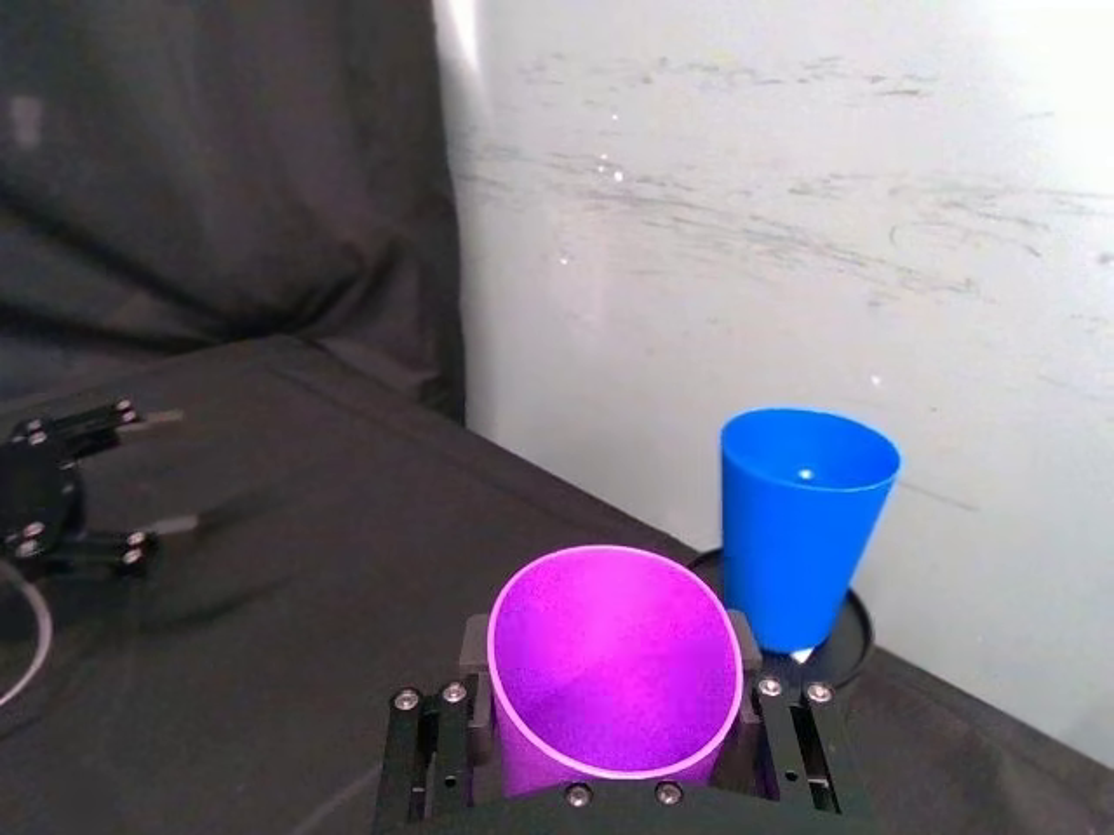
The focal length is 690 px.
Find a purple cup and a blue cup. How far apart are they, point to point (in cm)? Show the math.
Purple cup: at (610, 674), depth ≈ 17.1 cm
Blue cup: at (803, 521), depth ≈ 22.8 cm
Gap across the image ≈ 7.5 cm
Depth gap = 22.8 - 17.1 = 5.7 cm
Straight-line distance = sqrt(gap across the image^2 + depth gap^2) = sqrt(7.5^2 + 5.7^2) = 9.4 cm
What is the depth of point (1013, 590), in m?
0.583
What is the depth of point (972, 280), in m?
0.527
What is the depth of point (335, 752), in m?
0.335
